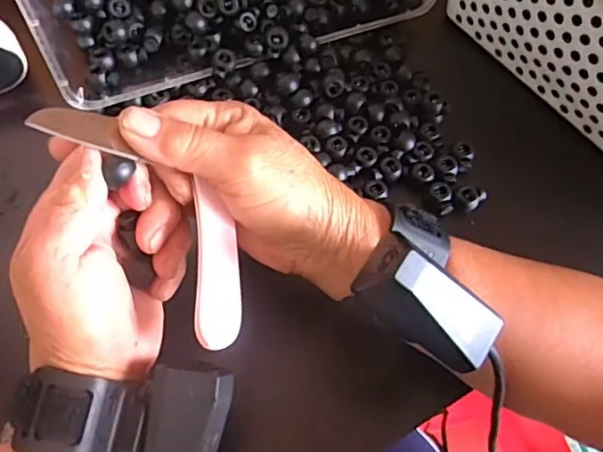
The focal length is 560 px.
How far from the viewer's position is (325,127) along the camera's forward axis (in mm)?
408

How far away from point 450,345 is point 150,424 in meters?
0.138

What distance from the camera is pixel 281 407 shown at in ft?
1.266

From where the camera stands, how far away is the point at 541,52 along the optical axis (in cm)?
40.0

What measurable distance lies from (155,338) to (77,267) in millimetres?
63

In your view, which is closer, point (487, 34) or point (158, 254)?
point (158, 254)

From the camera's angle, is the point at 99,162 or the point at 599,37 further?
the point at 599,37

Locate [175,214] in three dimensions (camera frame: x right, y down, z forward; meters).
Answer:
(-0.063, -0.006, 0.281)

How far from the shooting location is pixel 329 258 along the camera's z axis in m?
0.285

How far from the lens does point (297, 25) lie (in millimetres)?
428

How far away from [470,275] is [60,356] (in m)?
0.197

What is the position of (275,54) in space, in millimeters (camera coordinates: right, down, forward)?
(-19, -127, 417)

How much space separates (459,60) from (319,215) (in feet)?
0.882

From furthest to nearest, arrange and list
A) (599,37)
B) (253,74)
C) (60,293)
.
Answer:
(253,74) > (599,37) > (60,293)

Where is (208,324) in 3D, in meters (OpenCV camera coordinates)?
(-0.043, 0.045, 0.258)

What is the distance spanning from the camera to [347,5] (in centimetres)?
43.9

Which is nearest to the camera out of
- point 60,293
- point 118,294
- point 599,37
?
point 60,293

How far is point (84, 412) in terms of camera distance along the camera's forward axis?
24.1 centimetres

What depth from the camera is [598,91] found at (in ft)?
1.239

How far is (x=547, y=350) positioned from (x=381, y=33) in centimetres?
28.7

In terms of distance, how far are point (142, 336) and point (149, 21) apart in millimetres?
265

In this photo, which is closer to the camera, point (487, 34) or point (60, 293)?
point (60, 293)

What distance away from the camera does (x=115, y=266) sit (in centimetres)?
26.3
